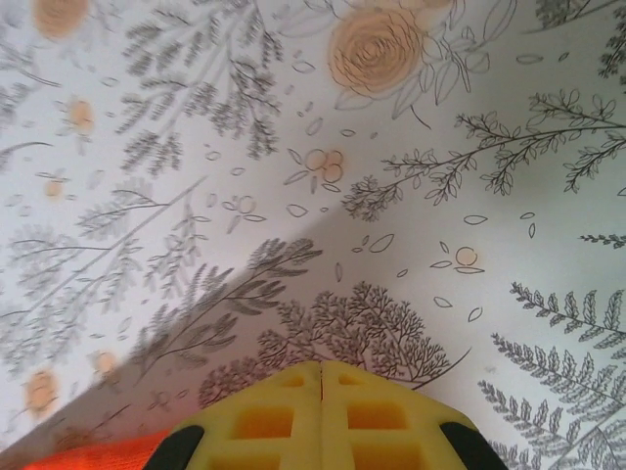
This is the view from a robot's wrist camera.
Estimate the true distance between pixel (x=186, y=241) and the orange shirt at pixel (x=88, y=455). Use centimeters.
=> 11.5 cm
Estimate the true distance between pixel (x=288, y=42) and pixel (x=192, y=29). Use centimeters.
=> 5.2 cm
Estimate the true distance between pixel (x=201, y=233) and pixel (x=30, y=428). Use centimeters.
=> 14.2 cm
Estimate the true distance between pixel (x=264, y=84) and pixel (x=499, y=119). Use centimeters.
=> 10.0 cm
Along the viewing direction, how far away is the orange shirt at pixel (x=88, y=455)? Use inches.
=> 7.2 in
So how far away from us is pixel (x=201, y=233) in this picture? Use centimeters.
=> 17.6 cm
